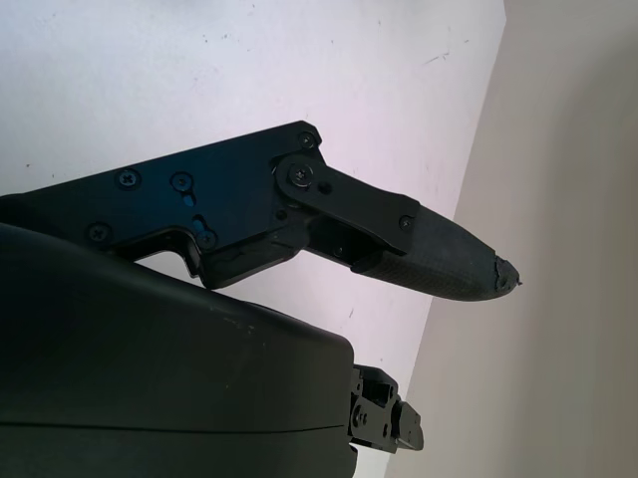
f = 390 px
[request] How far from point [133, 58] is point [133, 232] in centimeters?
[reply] approx. 15.4 centimeters
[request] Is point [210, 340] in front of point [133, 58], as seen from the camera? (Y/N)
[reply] Y
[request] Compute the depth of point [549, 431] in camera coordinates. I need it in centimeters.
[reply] approx. 48.9 centimeters
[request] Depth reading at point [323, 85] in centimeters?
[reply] approx. 30.4 centimeters
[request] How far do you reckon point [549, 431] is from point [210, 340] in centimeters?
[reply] approx. 56.5 centimeters
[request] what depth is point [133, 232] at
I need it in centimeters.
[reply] approx. 6.9 centimeters
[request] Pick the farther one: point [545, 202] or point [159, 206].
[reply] point [545, 202]
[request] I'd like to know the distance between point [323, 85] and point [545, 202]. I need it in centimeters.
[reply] approx. 43.0 centimeters
